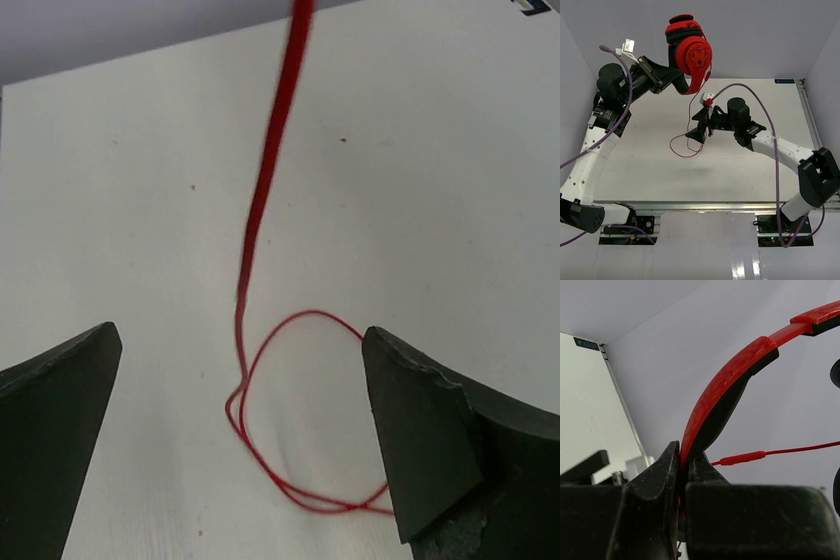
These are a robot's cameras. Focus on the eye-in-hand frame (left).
the surface at (x=85, y=74) vs the surface at (x=506, y=123) nearer:
the surface at (x=506, y=123)
the surface at (x=294, y=424) vs the surface at (x=486, y=221) nearer:
the surface at (x=294, y=424)
the surface at (x=457, y=500) vs the surface at (x=139, y=347) nearer:
the surface at (x=457, y=500)
the surface at (x=209, y=290) camera range:
408 mm
true distance the surface at (x=139, y=347) to the surface at (x=486, y=221):
333 mm
the surface at (x=506, y=123) / the surface at (x=209, y=290) distance:
356 mm
